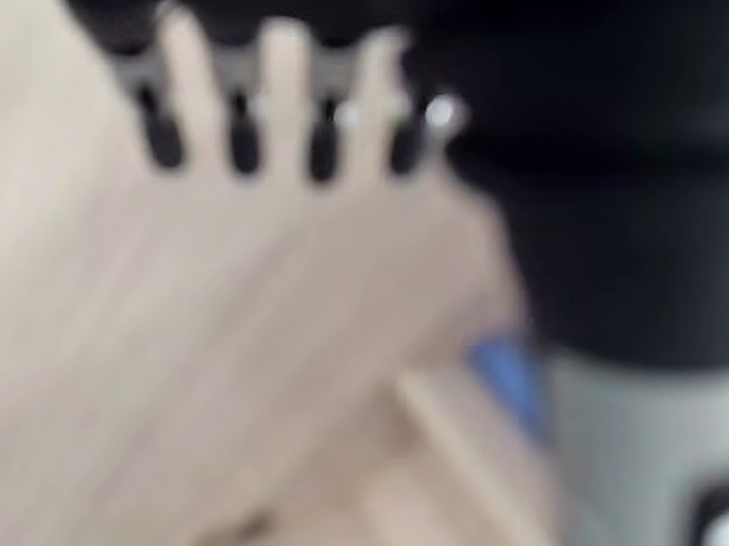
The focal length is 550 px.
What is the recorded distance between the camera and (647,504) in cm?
6.5

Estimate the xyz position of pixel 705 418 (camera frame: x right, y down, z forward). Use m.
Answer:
(0.034, 0.015, 0.057)

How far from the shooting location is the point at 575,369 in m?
0.060

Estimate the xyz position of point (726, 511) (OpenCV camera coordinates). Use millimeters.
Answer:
(41, 27, 64)

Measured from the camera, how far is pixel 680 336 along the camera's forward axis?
5.3cm

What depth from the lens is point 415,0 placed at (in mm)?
54

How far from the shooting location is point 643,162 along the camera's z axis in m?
0.046

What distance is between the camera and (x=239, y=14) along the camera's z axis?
0.232 ft

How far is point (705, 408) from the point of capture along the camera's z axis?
5.7 cm

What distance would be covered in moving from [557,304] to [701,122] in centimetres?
2.0

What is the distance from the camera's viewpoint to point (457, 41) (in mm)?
54

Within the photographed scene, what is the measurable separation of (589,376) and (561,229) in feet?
0.056

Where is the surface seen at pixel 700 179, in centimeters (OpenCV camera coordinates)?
(2.5, -0.7, 4.6)

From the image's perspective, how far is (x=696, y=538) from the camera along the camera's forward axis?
0.067 meters

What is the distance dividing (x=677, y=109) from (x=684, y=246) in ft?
0.036

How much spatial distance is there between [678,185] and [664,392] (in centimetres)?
2.2
